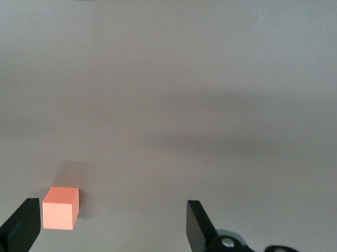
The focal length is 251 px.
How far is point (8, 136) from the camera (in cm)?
51.6
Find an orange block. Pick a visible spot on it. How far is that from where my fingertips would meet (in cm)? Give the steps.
Where the fingertips would meet: at (115, 204), depth ≈ 16.4 cm
Orange block: at (60, 207), depth ≈ 49.7 cm
Forward = object depth − fingertip depth = 49.7 − 16.4 = 33.3 cm
Right of the fingertips ≈ -13.3 cm
Down from the fingertips ≈ 12.9 cm
Straight-line distance = √(forward² + right² + down²) = √(33.3² + (-13.3)² + 12.9²) = 38.1 cm
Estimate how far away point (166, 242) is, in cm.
59.3
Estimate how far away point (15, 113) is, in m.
0.50
